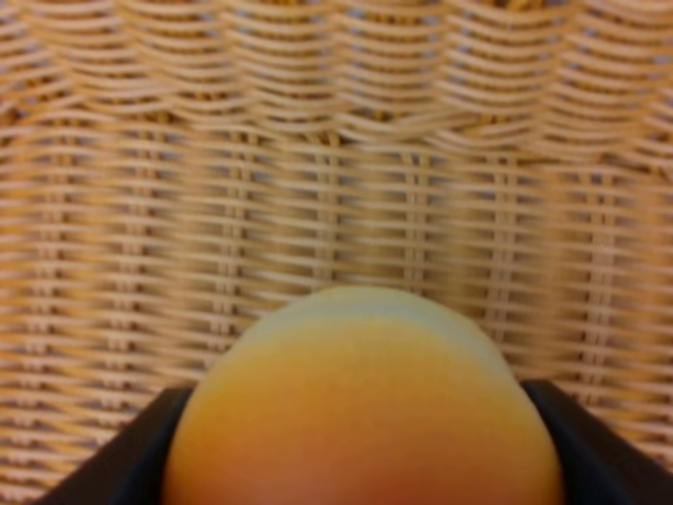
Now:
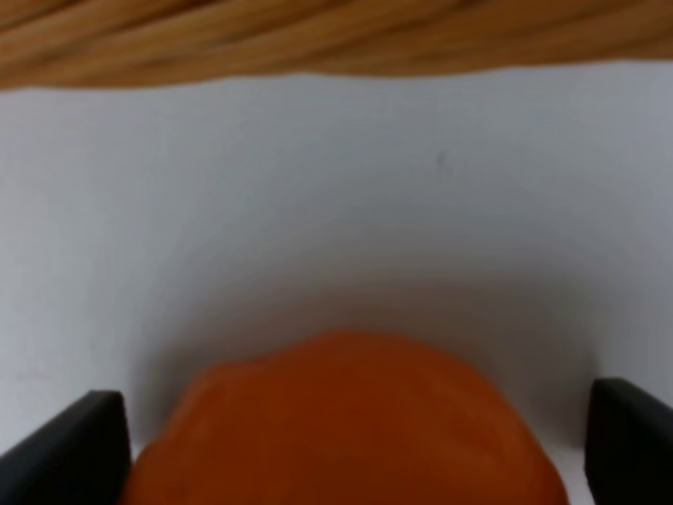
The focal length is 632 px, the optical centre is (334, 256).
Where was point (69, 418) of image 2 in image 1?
on the gripper
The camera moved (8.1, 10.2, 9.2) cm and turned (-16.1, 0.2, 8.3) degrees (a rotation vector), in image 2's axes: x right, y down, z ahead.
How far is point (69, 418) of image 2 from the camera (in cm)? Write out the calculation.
Match in image 1: it moves with the camera, so can't triangulate
Depth by eye ≈ 10.4 cm
